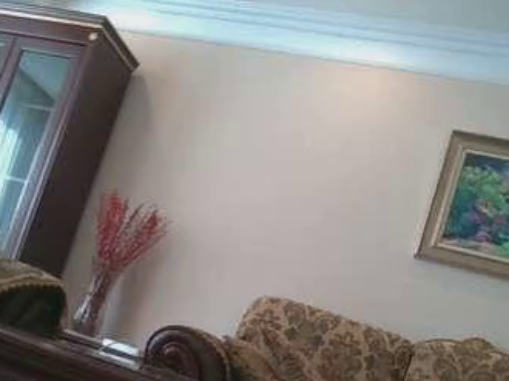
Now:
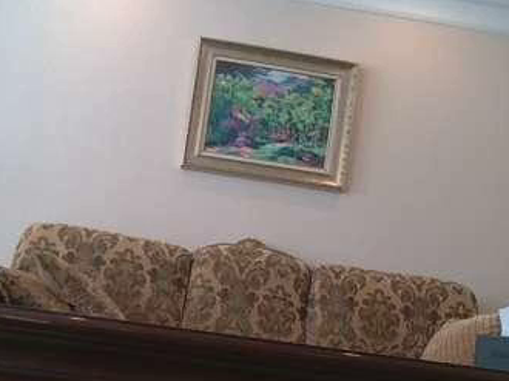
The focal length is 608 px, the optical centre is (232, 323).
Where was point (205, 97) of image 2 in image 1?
[449, 189]
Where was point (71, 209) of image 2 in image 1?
[300, 285]
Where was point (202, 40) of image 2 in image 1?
[454, 133]
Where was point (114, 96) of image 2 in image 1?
[357, 182]
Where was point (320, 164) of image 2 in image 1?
out of view
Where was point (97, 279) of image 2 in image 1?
[314, 359]
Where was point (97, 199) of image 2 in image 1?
[326, 279]
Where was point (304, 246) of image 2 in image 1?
out of view
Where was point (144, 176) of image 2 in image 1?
[375, 262]
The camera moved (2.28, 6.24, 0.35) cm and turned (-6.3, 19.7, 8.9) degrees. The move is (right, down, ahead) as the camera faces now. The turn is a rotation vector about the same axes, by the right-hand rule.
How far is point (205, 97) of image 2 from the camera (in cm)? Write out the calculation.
Match in image 1: (449, 189)
Lens distortion: small
Without the rotation = (449, 189) rotated by (6.3, -19.7, -8.9) degrees = (208, 110)
Parallax in y = 110 − 97 = 13 px
Pixels from centre = 110 − 323 = -213 px
Depth = (focal length × move down − pixels from centre × move ahead) ÷ parallax = (608 × 6.24 − (-213) × 0.35) ÷ 13 = (3793.92 − (-74.55)) ÷ 13 = 3868.47 ÷ 13 = 297.6 cm
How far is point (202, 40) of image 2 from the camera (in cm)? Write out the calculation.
Match in image 1: (454, 133)
Lens distortion: small
Without the rotation = (454, 133) rotated by (6.3, -19.7, -8.9) degrees = (205, 53)
Parallax in y = 53 − 40 = 13 px
Pixels from centre = 53 − 323 = -270 px
Depth = (focal length × move down − pixels from centre × move ahead) ÷ parallax = (608 × 6.24 − (-270) × 0.35) ÷ 13 = (3793.92 − (-94.5)) ÷ 13 = 3888.42 ÷ 13 = 299.1 cm
